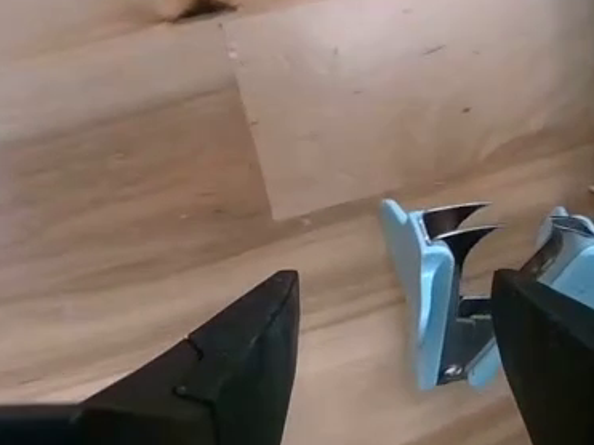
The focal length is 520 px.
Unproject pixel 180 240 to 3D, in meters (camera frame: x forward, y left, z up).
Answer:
(0.124, 0.027, -0.004)

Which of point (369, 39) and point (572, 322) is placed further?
point (369, 39)

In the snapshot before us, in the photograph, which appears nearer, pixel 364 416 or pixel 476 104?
pixel 476 104

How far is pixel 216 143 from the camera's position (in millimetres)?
116

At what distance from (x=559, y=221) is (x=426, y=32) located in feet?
0.19

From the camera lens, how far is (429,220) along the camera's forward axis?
127 millimetres

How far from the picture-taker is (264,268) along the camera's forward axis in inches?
5.07

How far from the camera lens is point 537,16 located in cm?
11.4

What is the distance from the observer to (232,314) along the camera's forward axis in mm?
85

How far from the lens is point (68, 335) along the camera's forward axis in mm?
129

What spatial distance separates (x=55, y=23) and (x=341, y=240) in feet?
0.25

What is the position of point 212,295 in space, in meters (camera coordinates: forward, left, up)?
(0.130, 0.020, -0.018)

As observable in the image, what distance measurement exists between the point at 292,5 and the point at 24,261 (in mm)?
81

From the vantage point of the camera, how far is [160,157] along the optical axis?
116mm

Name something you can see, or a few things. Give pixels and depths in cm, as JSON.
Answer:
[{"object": "pale-blue staple remover", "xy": [474, 304], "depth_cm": 13.4}]

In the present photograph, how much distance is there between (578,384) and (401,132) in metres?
0.07

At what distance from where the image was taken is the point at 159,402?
59mm

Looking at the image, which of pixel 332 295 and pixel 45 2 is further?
pixel 332 295
